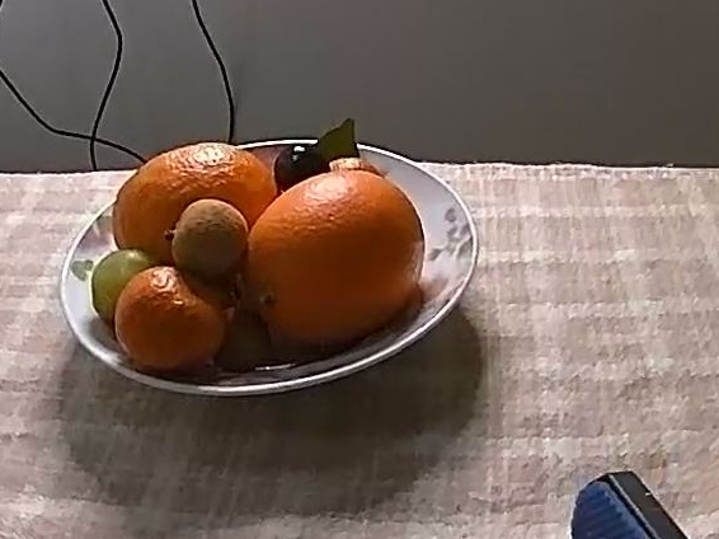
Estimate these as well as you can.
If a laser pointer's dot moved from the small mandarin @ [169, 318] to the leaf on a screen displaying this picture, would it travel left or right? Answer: right
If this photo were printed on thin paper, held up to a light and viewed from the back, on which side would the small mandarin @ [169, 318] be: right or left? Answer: right
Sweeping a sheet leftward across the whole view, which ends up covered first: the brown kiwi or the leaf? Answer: the leaf
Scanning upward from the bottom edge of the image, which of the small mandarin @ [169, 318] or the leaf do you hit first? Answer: the small mandarin
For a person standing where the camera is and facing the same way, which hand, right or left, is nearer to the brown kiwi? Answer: left
